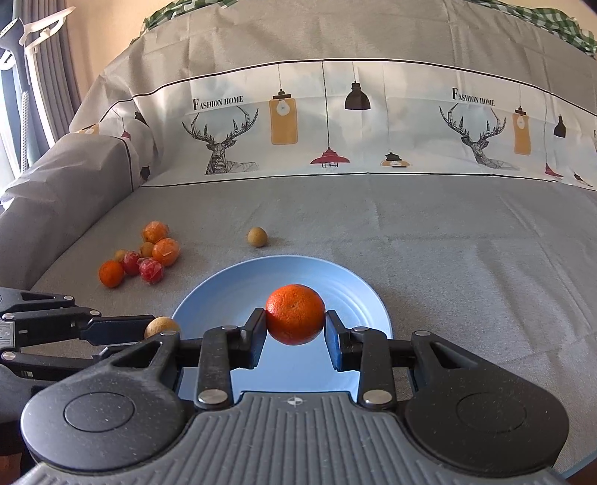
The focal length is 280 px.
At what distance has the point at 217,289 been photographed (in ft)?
0.937

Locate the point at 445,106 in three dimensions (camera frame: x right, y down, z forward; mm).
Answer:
(347, -332, 515)

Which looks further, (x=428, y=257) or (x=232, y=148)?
(x=232, y=148)

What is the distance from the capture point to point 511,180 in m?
0.455

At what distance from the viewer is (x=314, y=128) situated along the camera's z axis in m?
0.580

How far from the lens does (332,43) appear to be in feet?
1.615

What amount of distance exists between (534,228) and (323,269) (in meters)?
0.364

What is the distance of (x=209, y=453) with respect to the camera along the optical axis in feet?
0.124

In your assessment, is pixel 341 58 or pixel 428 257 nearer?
pixel 428 257

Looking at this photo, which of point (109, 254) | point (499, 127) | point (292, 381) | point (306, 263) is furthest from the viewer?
point (499, 127)

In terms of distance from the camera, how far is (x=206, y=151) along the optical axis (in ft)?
2.034

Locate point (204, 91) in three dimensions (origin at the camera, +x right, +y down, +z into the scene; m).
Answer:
(-0.217, -0.380, 0.566)

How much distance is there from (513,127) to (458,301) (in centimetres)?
57.3

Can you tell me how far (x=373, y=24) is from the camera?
45.8 cm

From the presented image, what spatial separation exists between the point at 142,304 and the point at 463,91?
75.1 cm

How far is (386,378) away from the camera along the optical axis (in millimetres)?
65

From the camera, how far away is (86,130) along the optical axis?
0.516 metres

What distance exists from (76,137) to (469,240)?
2.476 feet

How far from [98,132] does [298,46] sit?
514 mm

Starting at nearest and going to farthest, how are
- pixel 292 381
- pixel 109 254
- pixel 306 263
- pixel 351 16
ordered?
pixel 292 381
pixel 306 263
pixel 109 254
pixel 351 16

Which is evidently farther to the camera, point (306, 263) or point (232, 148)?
point (232, 148)

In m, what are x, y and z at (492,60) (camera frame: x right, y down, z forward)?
(0.485, -0.468, 0.435)

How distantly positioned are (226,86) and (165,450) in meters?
0.684
